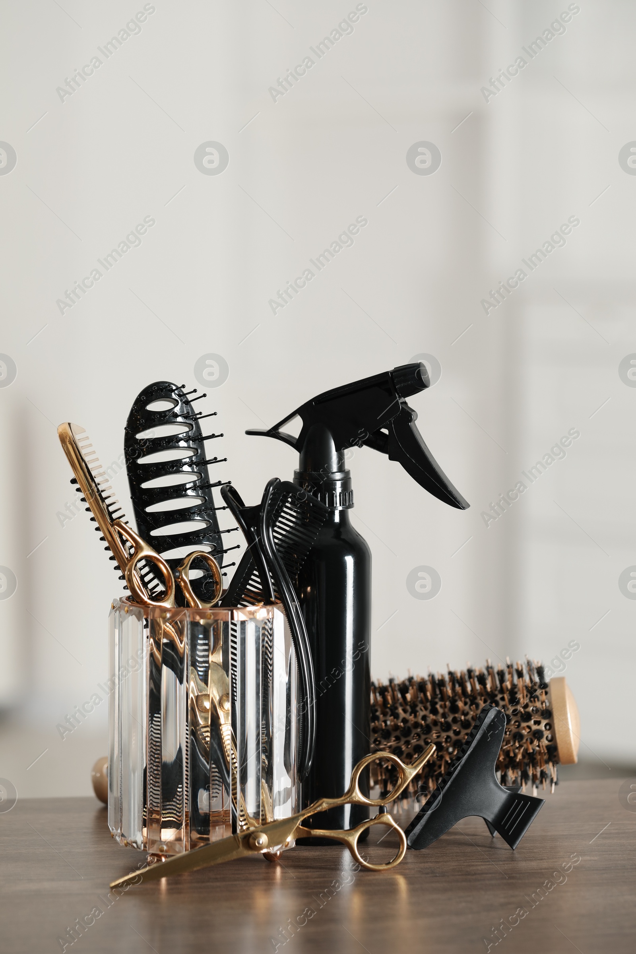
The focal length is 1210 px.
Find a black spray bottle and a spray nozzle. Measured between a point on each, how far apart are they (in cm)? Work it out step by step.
Black spray bottle: pixel (349, 562), depth ≈ 53.8 cm
Spray nozzle: pixel (363, 428), depth ≈ 54.4 cm
Difference in the image plane ≈ 6.0 cm
Depth difference = 54.4 - 53.8 = 0.6 cm
Total distance = √(difference in the image plane² + depth difference²) = √(6.0² + 0.6²) = 6.0 cm
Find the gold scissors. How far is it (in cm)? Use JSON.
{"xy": [294, 828], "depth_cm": 50.5}
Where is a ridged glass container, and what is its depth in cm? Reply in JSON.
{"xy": [198, 723], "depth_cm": 50.6}
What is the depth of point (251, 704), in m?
0.512
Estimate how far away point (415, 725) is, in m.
0.574
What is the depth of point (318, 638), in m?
0.537
